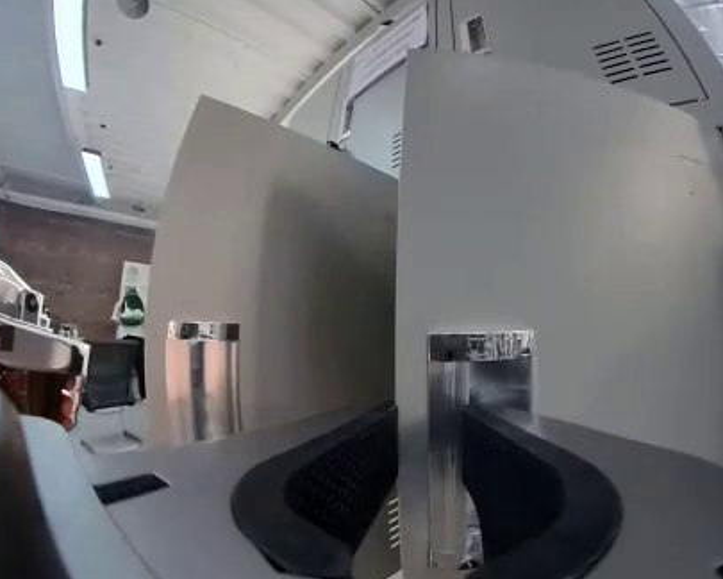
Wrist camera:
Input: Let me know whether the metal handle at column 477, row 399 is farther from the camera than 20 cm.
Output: nope
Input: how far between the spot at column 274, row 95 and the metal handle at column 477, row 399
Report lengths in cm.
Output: 252.4 cm
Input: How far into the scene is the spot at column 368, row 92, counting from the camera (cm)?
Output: 45.6 cm
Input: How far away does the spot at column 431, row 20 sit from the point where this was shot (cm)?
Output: 34.4 cm
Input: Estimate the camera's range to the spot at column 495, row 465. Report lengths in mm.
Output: 76 mm
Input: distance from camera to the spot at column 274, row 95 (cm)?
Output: 191.0 cm
